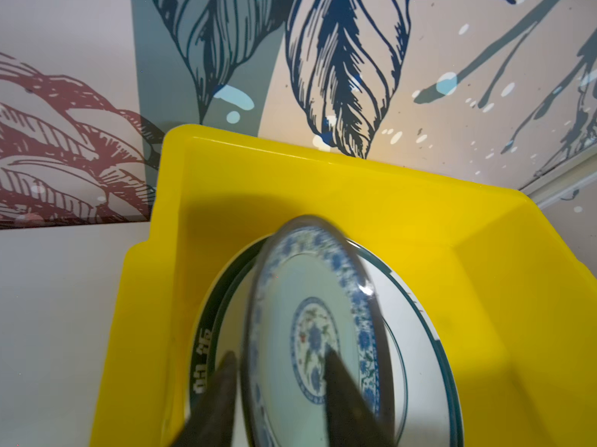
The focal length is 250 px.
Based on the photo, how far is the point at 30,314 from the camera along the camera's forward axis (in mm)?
149

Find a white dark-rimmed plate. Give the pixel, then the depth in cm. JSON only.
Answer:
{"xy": [410, 329], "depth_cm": 22.4}

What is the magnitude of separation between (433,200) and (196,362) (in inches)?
9.41

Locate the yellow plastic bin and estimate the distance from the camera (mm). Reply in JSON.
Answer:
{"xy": [429, 216], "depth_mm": 278}

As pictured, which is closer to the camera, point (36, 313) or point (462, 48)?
point (36, 313)

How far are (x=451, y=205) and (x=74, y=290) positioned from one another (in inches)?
13.06

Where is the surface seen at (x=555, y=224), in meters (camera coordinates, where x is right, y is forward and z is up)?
(0.477, 0.515, -0.001)

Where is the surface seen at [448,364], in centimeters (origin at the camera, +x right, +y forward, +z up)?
(11.6, 21.2, -10.3)

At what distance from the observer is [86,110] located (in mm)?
147

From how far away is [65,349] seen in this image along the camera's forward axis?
0.488ft

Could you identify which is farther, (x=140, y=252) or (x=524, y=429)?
(x=524, y=429)

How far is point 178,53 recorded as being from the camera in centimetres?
14.3

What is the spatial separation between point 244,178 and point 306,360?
0.374ft

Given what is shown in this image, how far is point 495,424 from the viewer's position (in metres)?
0.243

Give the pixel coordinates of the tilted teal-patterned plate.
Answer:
(311,329)

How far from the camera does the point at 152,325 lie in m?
0.093

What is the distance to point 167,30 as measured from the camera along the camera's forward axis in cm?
13.3

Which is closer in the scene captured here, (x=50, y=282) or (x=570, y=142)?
(x=50, y=282)

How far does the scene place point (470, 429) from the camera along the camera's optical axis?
230mm

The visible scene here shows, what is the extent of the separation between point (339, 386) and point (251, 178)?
0.439 feet
